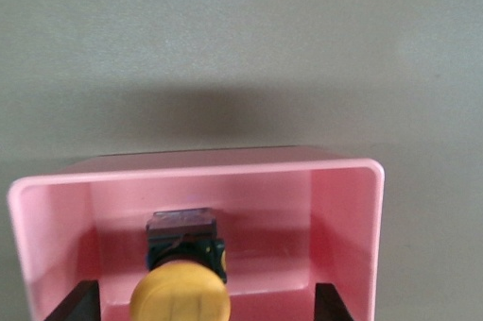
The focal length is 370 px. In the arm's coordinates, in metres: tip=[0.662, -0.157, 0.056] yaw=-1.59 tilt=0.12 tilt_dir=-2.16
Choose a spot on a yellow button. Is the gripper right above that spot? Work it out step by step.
Yellow button: at (181, 303)
Going straight down, the gripper lands at: (210, 292)
Gap right in the image ≈ -0.012 m
Gap up in the image ≈ 0.012 m, ignoring height (the point only appears below the landing spot because of the viewpoint)
Image right, in the arm's axes = (cos(yaw), sin(yaw)) = (cos(-1.59), sin(-1.59)) = (-0.019, -1.000)
Image up, in the arm's axes = (-sin(yaw), cos(yaw)) = (1.000, -0.019)
Move = gap right * image right + gap up * image up = -0.012 * (-0.019, -1.000) + 0.012 * (1.000, -0.019) = (0.012, 0.012) m
Target = tip + move = (0.662, -0.157) + (0.012, 0.012) = (0.674, -0.145) m
Length of the move = sqrt(0.012^2 + 0.012^2) = 0.017 m
Lined up (within 0.02 m)? 0.017 < 0.02, so yes
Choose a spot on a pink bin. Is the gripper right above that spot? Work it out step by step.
Pink bin: at (299, 209)
Going straight down, the gripper lands at: (210, 292)
Gap right in the image ≈ 0.056 m
Gap up in the image ≈ 0.019 m
Image right, in the arm's axes = (cos(yaw), sin(yaw)) = (cos(-1.59), sin(-1.59)) = (-0.019, -1.000)
Image up, in the arm's axes = (-sin(yaw), cos(yaw)) = (1.000, -0.019)
Move = gap right * image right + gap up * image up = 0.056 * (-0.019, -1.000) + 0.019 * (1.000, -0.019) = (0.018, -0.056) m
Target = tip + move = (0.662, -0.157) + (0.018, -0.056) = (0.680, -0.213) m
Length of the move = sqrt(0.018^2 + (-0.056)^2) = 0.059 m
Lined up (within 0.02 m)? 0.059 >= 0.02, so no
